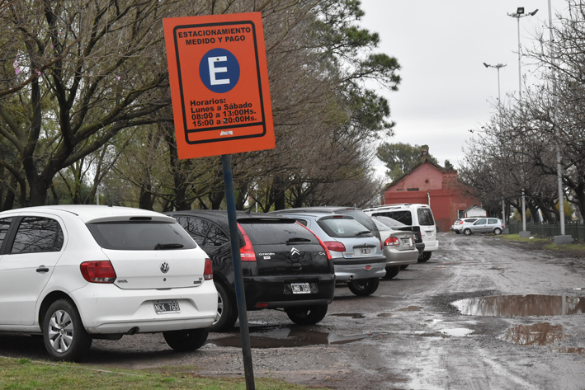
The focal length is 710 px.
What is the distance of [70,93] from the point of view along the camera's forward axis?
14422mm

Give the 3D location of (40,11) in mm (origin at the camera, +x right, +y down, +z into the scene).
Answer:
(-4236, -3097, 11977)

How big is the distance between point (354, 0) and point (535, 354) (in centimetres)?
3032

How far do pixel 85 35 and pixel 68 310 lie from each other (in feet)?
19.1

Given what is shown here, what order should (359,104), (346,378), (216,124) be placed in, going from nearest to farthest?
(216,124)
(346,378)
(359,104)

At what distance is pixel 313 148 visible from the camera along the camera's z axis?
85.4ft

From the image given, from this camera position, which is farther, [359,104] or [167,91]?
[359,104]

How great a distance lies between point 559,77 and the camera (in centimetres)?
2592

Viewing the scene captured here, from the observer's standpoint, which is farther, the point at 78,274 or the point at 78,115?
the point at 78,115

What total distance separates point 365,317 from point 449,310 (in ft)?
5.28

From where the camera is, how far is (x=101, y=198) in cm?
7425

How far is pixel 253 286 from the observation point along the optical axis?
31.1 feet

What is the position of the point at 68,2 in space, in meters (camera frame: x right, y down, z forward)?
(-4.29, -3.69, 13.59)

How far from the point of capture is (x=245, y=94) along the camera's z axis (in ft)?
16.8

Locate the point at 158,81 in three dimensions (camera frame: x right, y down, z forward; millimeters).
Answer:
(-2742, -2322, 14508)

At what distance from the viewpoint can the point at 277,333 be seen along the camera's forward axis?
9695 millimetres

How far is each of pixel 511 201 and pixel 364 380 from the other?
61.7 meters

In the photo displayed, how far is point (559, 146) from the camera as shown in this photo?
28516 millimetres

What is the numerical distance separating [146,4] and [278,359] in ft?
26.8

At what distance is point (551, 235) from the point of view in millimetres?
48188

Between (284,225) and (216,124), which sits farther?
(284,225)

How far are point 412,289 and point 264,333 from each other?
672cm

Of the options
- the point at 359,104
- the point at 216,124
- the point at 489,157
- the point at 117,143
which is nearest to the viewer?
the point at 216,124
